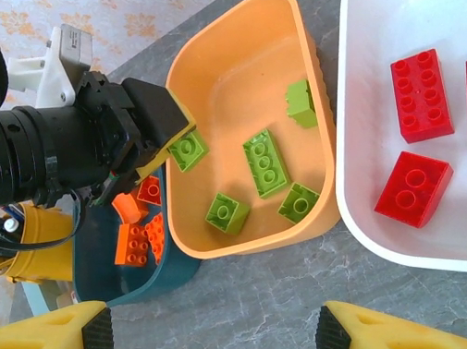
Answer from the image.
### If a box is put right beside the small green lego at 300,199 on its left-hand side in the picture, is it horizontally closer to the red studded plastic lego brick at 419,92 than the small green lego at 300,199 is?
No

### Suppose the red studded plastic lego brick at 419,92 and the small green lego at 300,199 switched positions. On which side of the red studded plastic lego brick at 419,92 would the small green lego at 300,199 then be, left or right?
Right

